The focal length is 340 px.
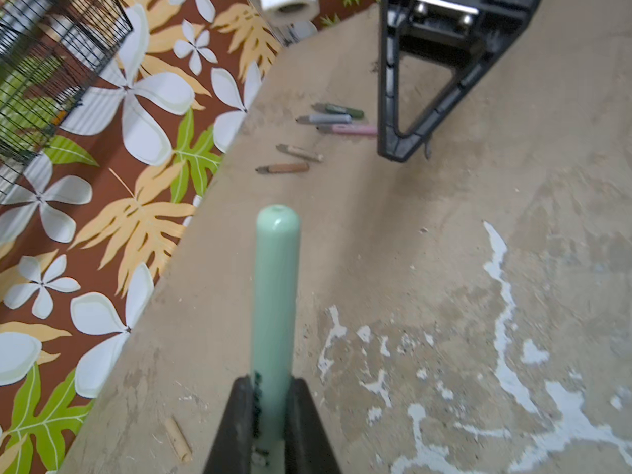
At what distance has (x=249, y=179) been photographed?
23.04 inches

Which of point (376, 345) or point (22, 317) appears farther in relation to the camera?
point (22, 317)

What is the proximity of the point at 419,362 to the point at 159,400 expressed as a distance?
0.349 meters

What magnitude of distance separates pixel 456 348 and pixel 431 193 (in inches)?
5.80

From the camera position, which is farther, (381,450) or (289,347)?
(381,450)

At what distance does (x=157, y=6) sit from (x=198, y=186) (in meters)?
0.332

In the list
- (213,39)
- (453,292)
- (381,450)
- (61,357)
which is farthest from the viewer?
(213,39)

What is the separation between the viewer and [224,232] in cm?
54.9

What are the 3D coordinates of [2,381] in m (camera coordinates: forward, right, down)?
(0.465, -0.472, 0.204)

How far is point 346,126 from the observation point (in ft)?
1.603

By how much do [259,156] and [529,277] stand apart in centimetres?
44.3

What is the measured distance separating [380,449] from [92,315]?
1.672 ft

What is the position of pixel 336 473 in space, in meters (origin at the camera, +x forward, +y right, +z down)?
(0.068, 0.003, 0.041)

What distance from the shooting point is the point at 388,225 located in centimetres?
38.2

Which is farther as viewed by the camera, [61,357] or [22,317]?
[61,357]

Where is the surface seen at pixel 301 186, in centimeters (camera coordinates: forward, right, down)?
(49.5, -2.4, -7.1)

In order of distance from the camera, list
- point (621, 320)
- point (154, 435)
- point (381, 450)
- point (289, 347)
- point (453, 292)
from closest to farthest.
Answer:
point (289, 347) → point (621, 320) → point (381, 450) → point (453, 292) → point (154, 435)

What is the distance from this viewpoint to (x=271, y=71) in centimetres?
75.2

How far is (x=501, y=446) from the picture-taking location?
0.255 meters

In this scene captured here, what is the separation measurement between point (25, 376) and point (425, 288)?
23.37 inches

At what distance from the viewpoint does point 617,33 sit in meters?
0.346

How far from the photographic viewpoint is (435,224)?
0.354m

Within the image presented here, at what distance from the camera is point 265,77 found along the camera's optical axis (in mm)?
754
